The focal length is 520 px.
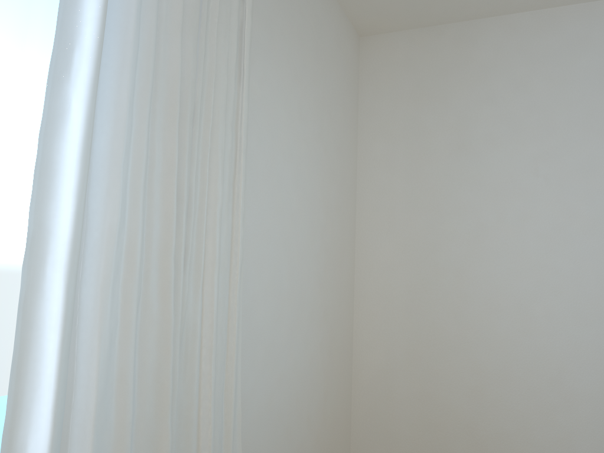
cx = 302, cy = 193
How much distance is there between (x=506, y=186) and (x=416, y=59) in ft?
2.90

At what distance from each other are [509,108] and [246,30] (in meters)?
1.65

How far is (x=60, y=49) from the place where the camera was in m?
1.05

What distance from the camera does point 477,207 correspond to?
271 centimetres

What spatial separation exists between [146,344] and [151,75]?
1.96ft

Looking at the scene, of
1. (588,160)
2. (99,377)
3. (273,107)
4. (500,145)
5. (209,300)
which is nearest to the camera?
(99,377)

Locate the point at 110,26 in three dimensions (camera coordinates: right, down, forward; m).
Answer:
(-0.42, -0.37, 1.15)

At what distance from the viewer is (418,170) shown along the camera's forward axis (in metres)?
2.86

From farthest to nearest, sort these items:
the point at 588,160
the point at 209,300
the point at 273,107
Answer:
the point at 588,160
the point at 273,107
the point at 209,300

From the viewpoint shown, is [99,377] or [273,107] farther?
[273,107]

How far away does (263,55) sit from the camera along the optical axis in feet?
6.36

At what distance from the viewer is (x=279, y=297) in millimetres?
2002

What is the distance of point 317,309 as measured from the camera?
2.36 m

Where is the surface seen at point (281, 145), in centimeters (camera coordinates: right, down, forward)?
(-8, -19, 205)

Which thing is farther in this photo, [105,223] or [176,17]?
[176,17]

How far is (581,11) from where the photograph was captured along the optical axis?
8.79ft

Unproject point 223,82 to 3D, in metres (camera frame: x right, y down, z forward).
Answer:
(-0.23, -0.32, 1.52)

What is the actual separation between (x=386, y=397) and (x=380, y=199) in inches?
41.2

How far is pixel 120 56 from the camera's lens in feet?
3.70

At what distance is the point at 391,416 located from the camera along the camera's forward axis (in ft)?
8.80

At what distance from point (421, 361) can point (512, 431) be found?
0.51 metres

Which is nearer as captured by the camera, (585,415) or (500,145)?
(585,415)

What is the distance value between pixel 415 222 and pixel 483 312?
1.86 feet
